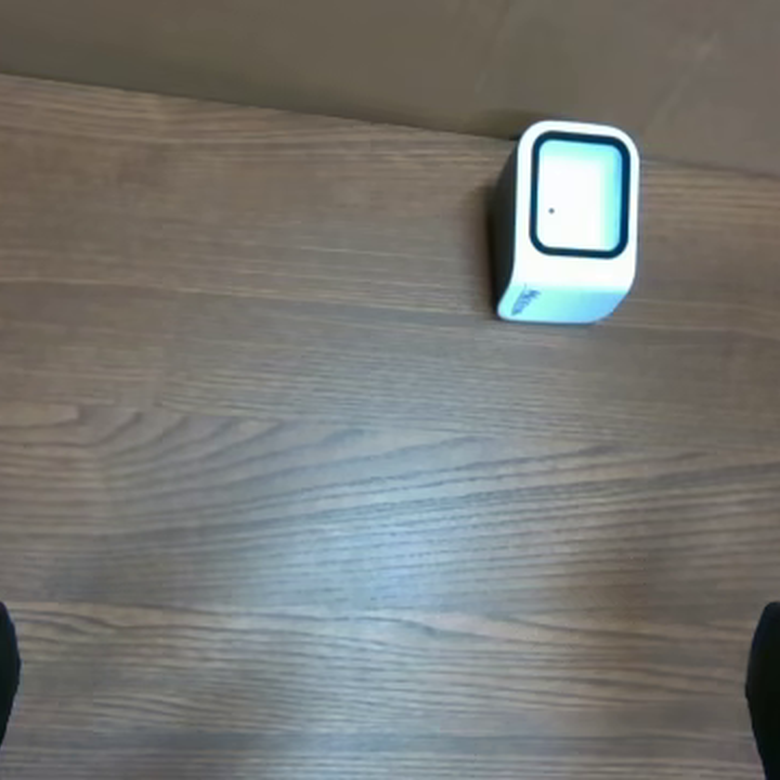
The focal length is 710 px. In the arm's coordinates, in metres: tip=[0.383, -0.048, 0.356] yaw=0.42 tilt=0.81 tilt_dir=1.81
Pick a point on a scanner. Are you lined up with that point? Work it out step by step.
Scanner: at (566, 222)
Where the gripper would land if lowered straight down: (263, 636)
Offset right in the image: about 0.185 m
Offset up in the image: about 0.271 m
Image right, in the arm's axes = (cos(yaw), sin(yaw)) = (cos(0.42), sin(0.42)) = (0.913, 0.408)
Image up, in the arm's axes = (-sin(yaw), cos(yaw)) = (-0.408, 0.913)
Move = offset right * image right + offset up * image up = 0.185 * (0.913, 0.408) + 0.271 * (-0.408, 0.913) = (0.058, 0.323) m
Target = tip + move = (0.383, -0.048) + (0.058, 0.323) = (0.441, 0.275) m
Distance to move = sqrt(0.058^2 + 0.323^2) = 0.328 m
Lined up (within 0.02 m)? 0.328 >= 0.02, so no
